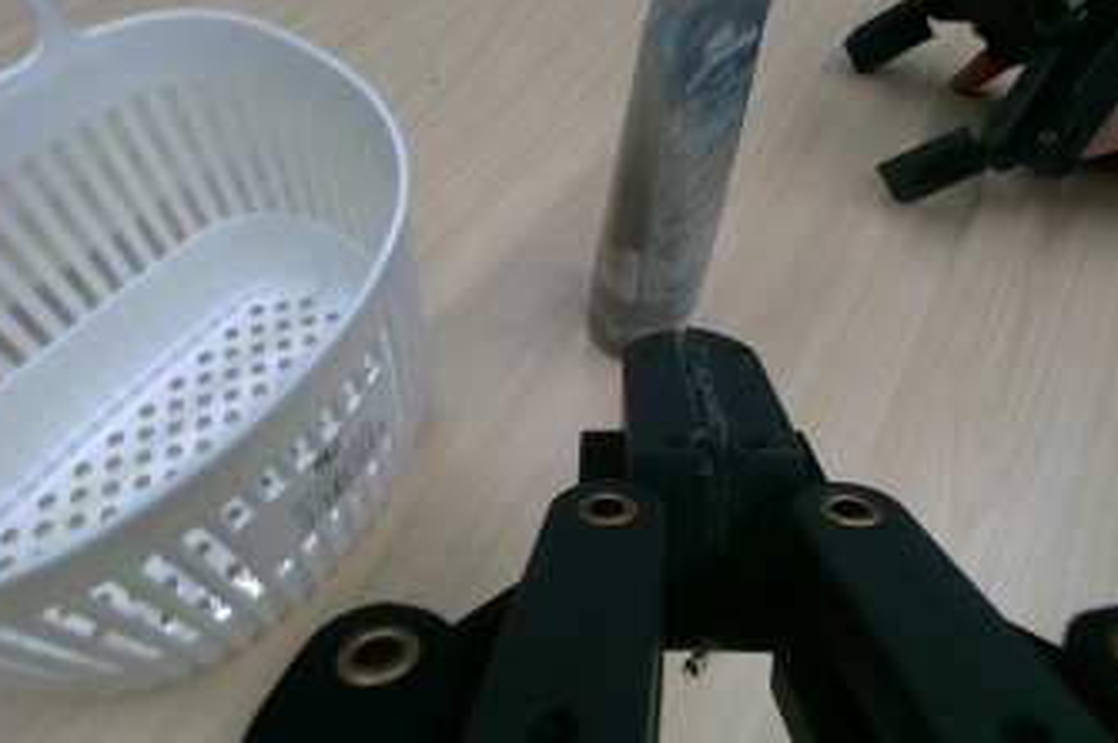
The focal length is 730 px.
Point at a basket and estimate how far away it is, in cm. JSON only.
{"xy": [169, 316], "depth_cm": 23.9}
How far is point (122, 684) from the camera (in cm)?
17.6
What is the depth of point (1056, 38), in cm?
29.4
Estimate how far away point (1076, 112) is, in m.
0.279
